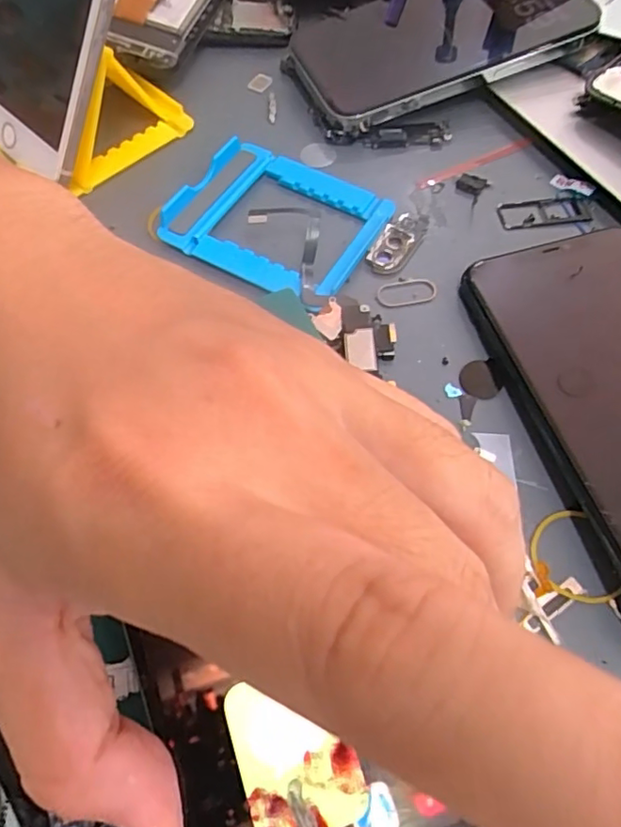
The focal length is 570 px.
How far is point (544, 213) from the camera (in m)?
0.25
